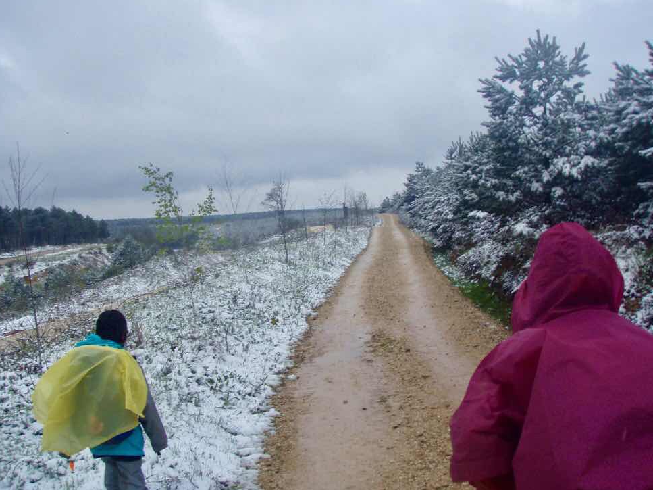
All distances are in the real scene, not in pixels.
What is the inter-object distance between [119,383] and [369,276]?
15.9m

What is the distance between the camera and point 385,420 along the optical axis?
5.94 meters

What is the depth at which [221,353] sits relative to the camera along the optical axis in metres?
8.59

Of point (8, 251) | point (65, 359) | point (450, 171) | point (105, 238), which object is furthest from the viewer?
point (105, 238)

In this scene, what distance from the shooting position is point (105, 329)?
337 cm

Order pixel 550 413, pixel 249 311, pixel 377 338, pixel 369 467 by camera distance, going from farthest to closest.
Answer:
1. pixel 249 311
2. pixel 377 338
3. pixel 369 467
4. pixel 550 413

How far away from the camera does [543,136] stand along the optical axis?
495 inches

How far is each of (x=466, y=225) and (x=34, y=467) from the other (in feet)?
67.5

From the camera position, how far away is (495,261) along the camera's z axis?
572 inches

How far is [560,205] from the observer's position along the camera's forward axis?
12652 mm

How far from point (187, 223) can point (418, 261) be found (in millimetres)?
13935

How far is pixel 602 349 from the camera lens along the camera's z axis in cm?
154

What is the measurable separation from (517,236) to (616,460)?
1381 cm

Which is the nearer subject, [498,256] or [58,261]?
[498,256]

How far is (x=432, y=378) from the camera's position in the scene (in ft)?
23.8

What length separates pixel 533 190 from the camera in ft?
40.6

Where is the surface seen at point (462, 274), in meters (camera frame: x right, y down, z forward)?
(5.60, 1.22, 17.49)

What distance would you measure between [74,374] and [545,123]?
44.3 ft

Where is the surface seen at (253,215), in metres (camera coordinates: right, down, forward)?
(-3.27, -1.30, 19.17)

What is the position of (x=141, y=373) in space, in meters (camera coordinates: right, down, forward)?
(-1.39, 0.97, 3.23)

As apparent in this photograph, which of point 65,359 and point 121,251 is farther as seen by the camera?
point 121,251

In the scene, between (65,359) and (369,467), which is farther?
(369,467)

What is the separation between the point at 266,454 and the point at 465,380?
344 cm
